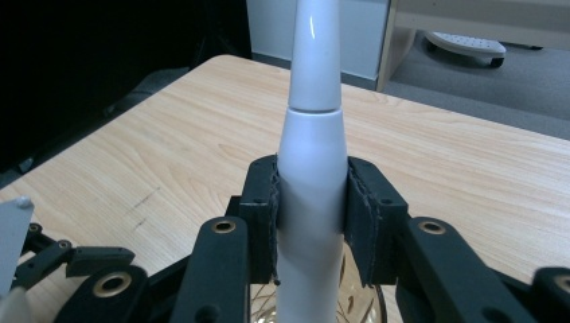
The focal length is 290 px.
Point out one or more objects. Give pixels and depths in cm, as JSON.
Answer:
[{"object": "upright white toothbrush", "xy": [309, 202], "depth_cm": 8.7}]

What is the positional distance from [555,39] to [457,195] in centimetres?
111.6

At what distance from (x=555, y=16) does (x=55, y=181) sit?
137.0 cm

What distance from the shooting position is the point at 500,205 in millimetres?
254

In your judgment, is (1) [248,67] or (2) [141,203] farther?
(1) [248,67]

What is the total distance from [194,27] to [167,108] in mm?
1111

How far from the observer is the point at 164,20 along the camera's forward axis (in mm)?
1395

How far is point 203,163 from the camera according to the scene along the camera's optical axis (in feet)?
1.025

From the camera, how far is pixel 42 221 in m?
0.274

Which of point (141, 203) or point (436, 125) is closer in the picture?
point (141, 203)

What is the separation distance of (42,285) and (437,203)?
0.335m

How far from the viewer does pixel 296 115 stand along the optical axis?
8.3 cm

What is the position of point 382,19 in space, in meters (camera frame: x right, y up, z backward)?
(0.401, 0.580, -1.190)

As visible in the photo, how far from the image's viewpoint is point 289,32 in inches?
56.79

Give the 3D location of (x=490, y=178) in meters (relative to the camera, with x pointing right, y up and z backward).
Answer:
(0.195, -0.016, -0.276)

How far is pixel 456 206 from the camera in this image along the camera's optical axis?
0.256 metres

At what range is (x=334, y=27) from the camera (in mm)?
77

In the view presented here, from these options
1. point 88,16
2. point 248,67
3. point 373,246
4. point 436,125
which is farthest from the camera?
point 88,16
